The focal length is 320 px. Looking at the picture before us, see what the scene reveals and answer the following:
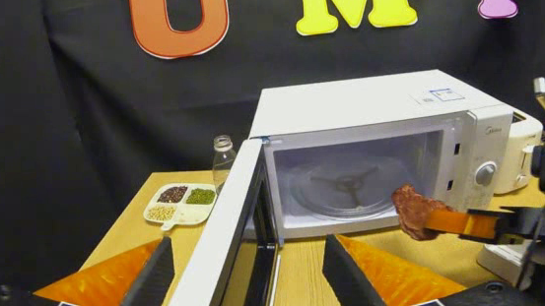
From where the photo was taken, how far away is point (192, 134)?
83.7cm

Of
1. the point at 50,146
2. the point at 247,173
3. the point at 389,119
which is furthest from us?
the point at 50,146

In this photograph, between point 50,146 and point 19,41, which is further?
point 50,146

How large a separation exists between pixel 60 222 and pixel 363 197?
2.579 feet

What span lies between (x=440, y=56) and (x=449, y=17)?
139mm

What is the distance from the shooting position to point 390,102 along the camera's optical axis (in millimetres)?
470

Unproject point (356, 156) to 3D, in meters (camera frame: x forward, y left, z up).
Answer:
(0.679, -0.185, -0.014)

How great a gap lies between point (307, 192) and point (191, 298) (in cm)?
43.1

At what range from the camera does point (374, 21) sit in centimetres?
75.9

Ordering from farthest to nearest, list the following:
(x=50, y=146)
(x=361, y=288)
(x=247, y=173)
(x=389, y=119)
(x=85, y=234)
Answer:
1. (x=85, y=234)
2. (x=50, y=146)
3. (x=389, y=119)
4. (x=247, y=173)
5. (x=361, y=288)

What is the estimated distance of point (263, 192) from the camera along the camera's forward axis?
430 millimetres

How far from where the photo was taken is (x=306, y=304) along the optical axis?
0.411 meters

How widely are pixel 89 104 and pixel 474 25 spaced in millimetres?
1160

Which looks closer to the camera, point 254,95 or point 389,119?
point 389,119

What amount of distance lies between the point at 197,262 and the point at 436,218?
260mm

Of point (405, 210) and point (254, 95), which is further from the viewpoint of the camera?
point (254, 95)

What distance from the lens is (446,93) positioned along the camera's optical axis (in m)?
0.471

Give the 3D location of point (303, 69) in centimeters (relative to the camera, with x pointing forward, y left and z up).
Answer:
(80.9, -8.4, 25.1)

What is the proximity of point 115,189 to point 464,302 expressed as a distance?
996 millimetres

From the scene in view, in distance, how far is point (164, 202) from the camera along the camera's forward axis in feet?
2.178

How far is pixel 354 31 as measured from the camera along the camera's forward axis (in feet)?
2.535

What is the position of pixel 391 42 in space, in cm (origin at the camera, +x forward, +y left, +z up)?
(78.4, -34.0, 33.7)

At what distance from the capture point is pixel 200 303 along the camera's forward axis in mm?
177
